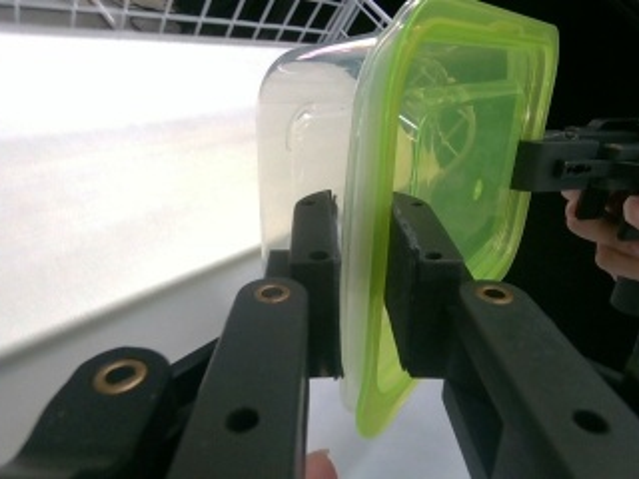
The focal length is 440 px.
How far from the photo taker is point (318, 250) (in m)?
0.086

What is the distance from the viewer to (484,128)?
18.6 centimetres

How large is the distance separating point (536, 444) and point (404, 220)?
5.5 cm

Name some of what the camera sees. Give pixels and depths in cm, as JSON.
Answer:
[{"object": "green lid", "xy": [450, 140], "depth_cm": 18.0}]

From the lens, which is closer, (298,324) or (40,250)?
(298,324)

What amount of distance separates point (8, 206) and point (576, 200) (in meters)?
0.385

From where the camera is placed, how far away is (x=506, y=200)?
0.695 feet

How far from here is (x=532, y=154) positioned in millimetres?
195

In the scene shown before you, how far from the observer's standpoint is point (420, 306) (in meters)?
0.083

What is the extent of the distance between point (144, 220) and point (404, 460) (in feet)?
1.059

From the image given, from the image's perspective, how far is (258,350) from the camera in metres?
0.062

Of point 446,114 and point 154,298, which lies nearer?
point 446,114

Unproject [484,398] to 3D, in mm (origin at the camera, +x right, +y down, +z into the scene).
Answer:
(28, 26, 71)

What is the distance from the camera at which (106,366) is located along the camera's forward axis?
0.061 meters

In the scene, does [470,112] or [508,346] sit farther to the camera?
[470,112]

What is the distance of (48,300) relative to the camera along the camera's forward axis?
321mm

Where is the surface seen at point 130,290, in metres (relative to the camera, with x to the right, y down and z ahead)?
(-0.153, 0.042, 0.356)
